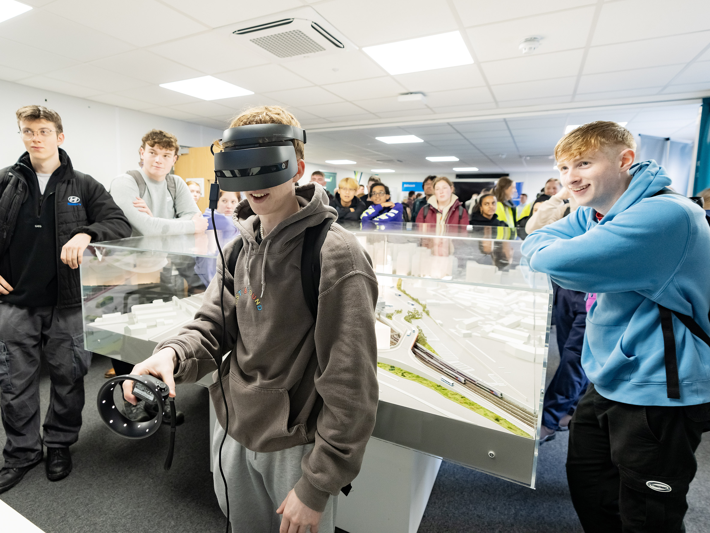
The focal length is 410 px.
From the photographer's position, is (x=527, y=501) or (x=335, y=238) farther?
(x=527, y=501)

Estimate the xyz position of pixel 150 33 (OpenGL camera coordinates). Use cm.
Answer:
(-166, 189, -323)

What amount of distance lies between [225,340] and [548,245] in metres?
1.05

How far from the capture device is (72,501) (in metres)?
1.95

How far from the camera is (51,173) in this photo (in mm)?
2109

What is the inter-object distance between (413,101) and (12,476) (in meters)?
5.31

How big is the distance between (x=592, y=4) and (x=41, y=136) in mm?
3403

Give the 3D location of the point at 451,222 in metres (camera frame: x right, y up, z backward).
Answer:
(1.13, 0.52, -4.88)

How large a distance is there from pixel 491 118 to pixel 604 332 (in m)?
5.52

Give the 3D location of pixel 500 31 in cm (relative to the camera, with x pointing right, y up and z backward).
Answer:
(112, 180, -318)

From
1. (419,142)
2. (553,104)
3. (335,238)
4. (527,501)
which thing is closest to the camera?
(335,238)

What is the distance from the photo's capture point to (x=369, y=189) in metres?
6.24

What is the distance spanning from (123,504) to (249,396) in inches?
61.5

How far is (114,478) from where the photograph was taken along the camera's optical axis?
2.13 meters

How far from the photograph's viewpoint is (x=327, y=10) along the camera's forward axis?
9.29 ft

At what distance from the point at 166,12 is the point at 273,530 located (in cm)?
331

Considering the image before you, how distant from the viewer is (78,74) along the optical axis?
4303 millimetres

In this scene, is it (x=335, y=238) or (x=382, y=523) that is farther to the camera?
(x=382, y=523)

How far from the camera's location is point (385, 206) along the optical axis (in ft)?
19.1

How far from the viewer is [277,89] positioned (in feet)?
16.2

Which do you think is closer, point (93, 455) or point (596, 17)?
point (93, 455)

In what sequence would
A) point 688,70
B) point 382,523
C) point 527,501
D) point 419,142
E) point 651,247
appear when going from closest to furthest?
point 651,247, point 382,523, point 527,501, point 688,70, point 419,142

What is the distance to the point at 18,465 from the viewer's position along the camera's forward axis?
6.83 feet
